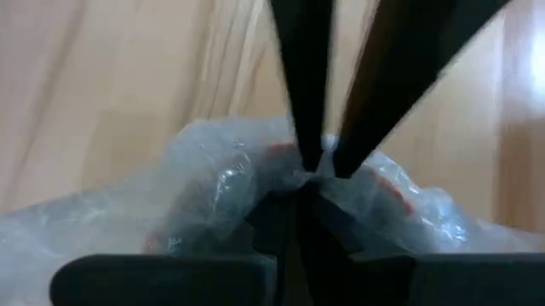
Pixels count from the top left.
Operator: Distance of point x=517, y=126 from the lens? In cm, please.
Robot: About 10.2 centimetres
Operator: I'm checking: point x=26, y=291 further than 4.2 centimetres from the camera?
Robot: Yes
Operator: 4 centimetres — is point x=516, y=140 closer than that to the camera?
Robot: No
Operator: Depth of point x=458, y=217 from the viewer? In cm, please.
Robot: About 10.1 centimetres
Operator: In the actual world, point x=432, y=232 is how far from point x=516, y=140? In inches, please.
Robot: About 1.9 inches
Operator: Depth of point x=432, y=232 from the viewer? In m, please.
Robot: About 0.099 metres
